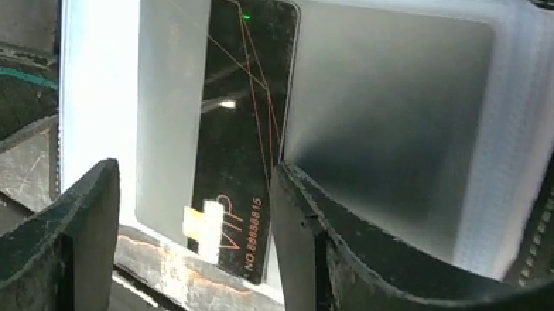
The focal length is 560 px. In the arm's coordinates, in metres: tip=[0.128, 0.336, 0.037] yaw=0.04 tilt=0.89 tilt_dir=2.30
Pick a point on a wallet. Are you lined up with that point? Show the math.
Wallet: at (438, 99)
Where the gripper would land if it went straight down: (230, 158)
Gap right in the image ≈ 0.057 m
Gap up in the image ≈ 0.026 m
Image right, in the arm's axes = (cos(yaw), sin(yaw)) = (cos(0.04), sin(0.04)) = (0.999, 0.040)
Image up, in the arm's axes = (-sin(yaw), cos(yaw)) = (-0.040, 0.999)
Move = gap right * image right + gap up * image up = 0.057 * (0.999, 0.040) + 0.026 * (-0.040, 0.999) = (0.056, 0.028) m
Target = tip + move = (0.128, 0.336) + (0.056, 0.028) = (0.184, 0.364) m
Length of the move = sqrt(0.056^2 + 0.028^2) = 0.063 m
Lined up (within 0.02 m)? 0.063 >= 0.02, so no
